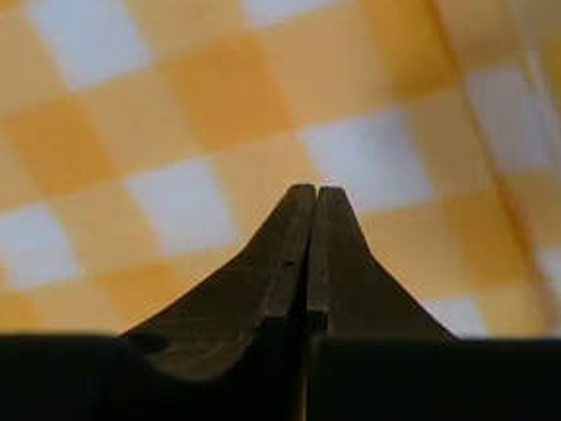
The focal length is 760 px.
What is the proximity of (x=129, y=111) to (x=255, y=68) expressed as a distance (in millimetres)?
37

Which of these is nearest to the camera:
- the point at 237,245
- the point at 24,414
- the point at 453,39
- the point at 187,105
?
the point at 24,414

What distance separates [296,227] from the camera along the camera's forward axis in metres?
0.119

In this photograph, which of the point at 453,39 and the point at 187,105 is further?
the point at 187,105

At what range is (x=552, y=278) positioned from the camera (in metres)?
0.199

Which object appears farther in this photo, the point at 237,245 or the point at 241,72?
the point at 237,245

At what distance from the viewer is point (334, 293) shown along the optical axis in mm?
92

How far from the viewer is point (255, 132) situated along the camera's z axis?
0.193 meters

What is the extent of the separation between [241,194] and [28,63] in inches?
2.52

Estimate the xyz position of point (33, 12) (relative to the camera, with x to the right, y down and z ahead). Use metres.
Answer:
(-0.060, -0.048, 0.187)

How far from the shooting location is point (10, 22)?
19.0cm

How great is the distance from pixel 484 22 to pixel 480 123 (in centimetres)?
2.6

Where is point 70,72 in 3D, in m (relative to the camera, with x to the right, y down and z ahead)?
(-0.053, -0.035, 0.195)

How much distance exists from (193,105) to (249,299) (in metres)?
0.109

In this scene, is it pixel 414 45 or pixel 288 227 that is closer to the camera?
pixel 288 227

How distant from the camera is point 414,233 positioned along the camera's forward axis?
19.8cm

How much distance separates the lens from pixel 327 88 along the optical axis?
18.0 cm

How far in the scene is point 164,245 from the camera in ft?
0.730

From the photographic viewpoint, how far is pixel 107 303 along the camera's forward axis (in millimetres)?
241

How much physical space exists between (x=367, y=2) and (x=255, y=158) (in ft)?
0.173

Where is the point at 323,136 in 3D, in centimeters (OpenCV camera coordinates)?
(1.1, -1.8, 18.9)

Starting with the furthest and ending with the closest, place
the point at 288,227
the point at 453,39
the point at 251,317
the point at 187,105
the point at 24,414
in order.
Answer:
1. the point at 187,105
2. the point at 453,39
3. the point at 288,227
4. the point at 251,317
5. the point at 24,414
